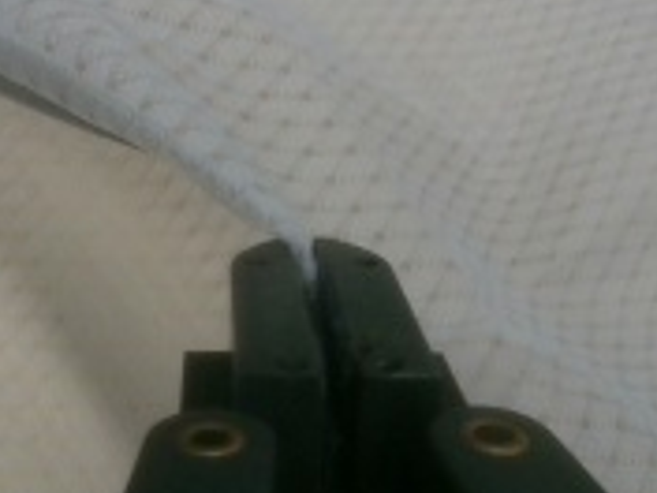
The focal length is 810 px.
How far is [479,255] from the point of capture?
0.182m

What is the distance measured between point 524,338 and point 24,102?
0.389 feet

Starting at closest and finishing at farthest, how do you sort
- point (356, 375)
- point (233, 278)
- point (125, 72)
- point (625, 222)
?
point (356, 375) < point (233, 278) < point (125, 72) < point (625, 222)

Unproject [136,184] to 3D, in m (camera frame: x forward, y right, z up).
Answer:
(0.177, -0.043, 0.014)

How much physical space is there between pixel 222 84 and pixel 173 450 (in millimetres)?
103

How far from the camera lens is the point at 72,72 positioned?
0.476 feet

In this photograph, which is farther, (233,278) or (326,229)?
(326,229)

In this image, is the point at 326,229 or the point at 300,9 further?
the point at 300,9

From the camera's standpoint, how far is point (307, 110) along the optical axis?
16.2 cm

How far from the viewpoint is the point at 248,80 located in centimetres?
16.0

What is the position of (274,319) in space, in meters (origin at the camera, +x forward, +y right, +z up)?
(0.088, -0.006, -0.008)

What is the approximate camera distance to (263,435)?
0.231ft

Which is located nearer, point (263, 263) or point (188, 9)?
point (263, 263)

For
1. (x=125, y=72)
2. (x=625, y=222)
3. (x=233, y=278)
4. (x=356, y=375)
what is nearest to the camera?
(x=356, y=375)

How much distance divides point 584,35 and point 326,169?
0.333ft

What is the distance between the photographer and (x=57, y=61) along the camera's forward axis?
0.478 feet

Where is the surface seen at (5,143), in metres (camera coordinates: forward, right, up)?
(0.173, -0.072, 0.023)

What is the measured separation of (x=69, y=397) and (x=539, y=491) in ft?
0.367

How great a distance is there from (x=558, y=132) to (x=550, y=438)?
0.469ft

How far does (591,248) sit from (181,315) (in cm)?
9.4

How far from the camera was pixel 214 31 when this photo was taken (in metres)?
0.161

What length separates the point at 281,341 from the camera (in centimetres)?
8.3

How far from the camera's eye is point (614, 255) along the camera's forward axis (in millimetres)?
191
